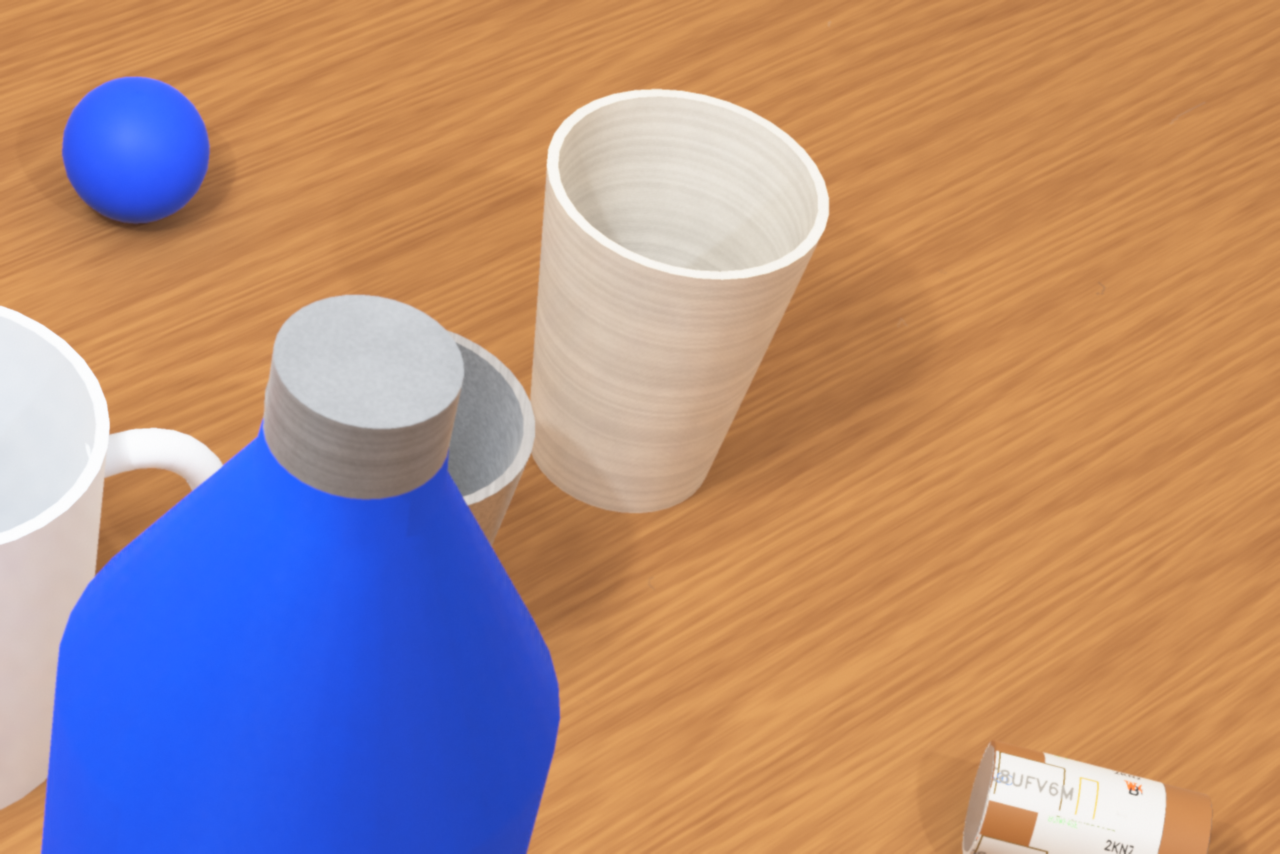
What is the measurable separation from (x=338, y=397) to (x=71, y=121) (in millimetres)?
486

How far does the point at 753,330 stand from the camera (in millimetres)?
844

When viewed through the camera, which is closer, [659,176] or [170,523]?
[170,523]

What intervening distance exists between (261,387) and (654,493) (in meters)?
0.123

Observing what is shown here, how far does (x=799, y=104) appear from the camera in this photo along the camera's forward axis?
3.458ft

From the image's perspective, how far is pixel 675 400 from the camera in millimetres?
856

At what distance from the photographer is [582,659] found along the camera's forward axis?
85.3 centimetres

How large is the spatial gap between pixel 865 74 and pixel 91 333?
1.026 ft

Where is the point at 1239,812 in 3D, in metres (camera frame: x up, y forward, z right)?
(-0.110, 0.859, 0.171)

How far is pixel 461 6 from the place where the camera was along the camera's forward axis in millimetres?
1057

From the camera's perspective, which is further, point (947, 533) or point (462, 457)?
point (947, 533)

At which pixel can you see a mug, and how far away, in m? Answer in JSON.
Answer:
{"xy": [64, 537], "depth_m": 0.722}

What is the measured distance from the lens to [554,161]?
33.00 inches

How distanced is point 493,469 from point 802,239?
0.117m

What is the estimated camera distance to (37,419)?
2.540 feet

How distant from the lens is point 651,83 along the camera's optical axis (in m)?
1.046

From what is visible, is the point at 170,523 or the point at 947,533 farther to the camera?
the point at 947,533

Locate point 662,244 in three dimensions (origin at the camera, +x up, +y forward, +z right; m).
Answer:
(0.055, 0.901, 0.007)
